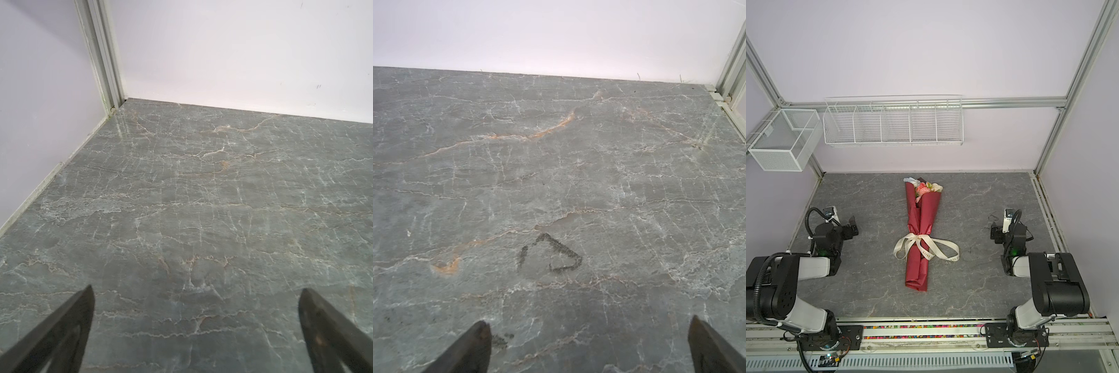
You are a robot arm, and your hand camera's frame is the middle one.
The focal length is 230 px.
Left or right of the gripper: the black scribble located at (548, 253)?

left

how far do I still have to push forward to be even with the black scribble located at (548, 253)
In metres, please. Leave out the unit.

0.087

